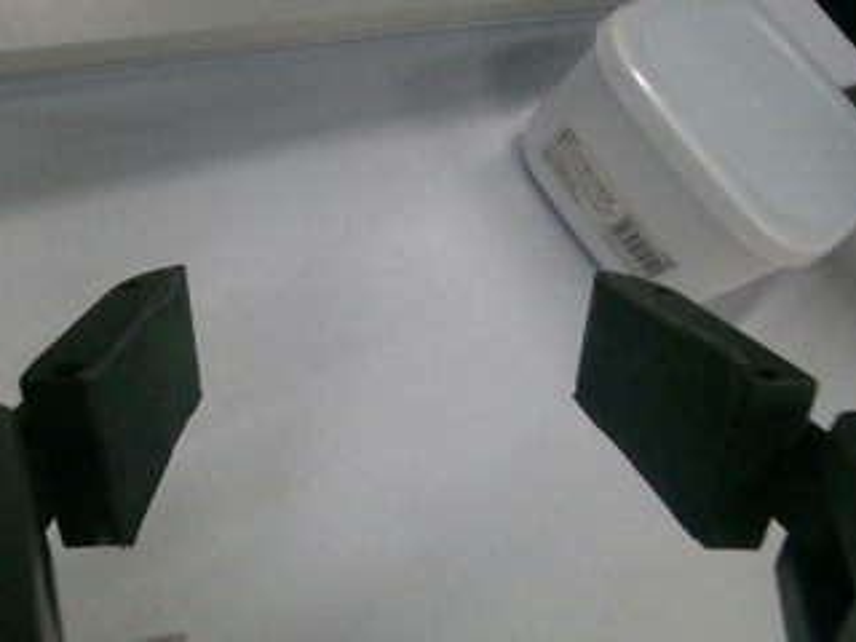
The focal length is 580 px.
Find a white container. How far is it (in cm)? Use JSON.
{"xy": [710, 161], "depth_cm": 19.8}
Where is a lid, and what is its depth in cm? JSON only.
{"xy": [758, 129], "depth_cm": 21.5}
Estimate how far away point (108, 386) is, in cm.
7.5
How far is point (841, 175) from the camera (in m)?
0.225
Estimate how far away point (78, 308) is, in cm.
16.2
